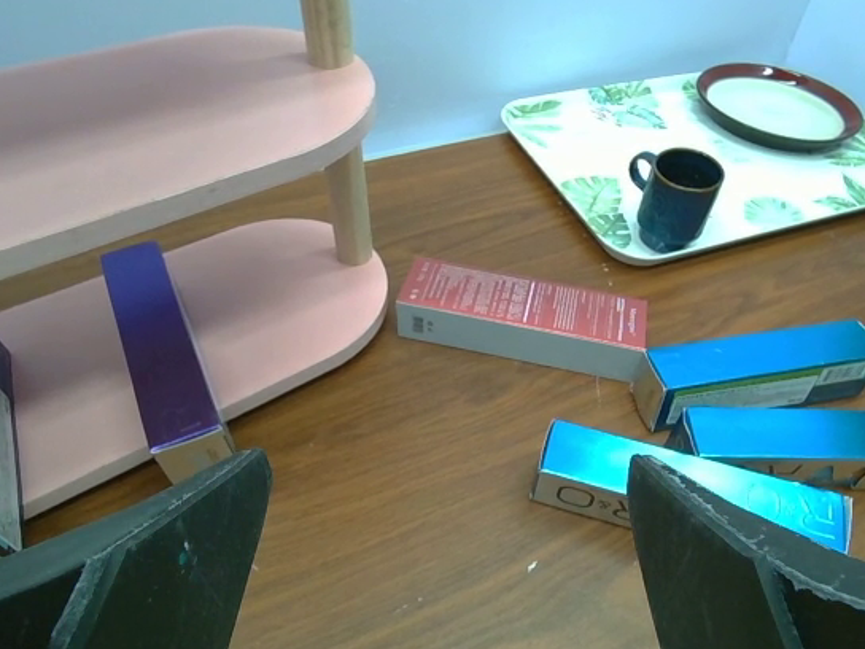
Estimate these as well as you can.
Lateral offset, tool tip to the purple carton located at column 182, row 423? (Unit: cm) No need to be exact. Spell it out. sixteen centimetres to the left
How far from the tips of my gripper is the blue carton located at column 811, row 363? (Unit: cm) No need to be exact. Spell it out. forty centimetres
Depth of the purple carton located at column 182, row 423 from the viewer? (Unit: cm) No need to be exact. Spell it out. thirty-six centimetres
